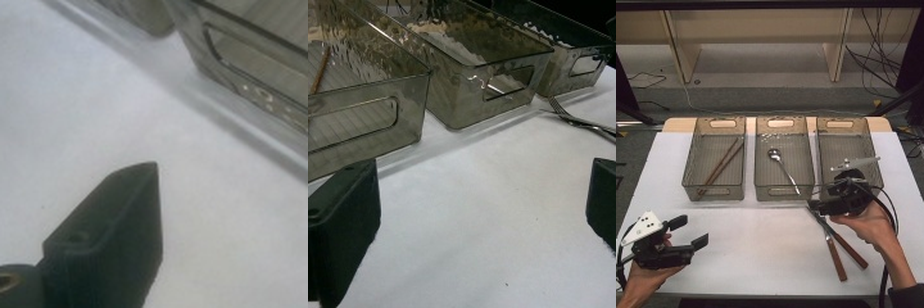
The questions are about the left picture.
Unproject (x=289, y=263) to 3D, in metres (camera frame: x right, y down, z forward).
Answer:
(0.066, 0.054, 0.204)

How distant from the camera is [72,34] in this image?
33.8 cm

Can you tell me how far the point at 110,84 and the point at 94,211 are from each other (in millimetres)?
229

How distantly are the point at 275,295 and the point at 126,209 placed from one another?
0.482 ft

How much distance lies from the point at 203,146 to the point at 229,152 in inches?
0.65

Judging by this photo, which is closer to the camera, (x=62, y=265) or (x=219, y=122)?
(x=62, y=265)

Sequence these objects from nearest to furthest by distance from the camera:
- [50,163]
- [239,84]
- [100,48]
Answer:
[239,84] → [50,163] → [100,48]

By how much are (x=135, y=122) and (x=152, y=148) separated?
0.02 m

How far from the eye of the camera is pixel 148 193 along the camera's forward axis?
9.1cm

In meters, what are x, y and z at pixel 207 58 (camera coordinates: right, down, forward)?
(0.031, -0.054, 0.247)

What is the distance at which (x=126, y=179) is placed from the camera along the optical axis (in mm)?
93

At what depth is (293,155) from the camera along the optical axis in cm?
22.8

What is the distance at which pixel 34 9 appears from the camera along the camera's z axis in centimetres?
36.8

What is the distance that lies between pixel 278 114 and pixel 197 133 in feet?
0.17

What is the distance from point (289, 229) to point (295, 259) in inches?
0.62

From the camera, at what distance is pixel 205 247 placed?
225mm

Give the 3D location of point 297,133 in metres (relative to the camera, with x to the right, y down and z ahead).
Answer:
(0.080, -0.011, 0.233)

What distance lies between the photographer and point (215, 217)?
0.23 metres

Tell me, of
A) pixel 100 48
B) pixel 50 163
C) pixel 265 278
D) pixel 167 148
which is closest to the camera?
pixel 265 278

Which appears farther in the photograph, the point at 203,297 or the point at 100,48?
the point at 100,48

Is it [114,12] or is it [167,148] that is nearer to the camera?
[167,148]

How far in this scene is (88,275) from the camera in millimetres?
70

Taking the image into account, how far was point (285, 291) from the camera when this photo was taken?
19.9 cm
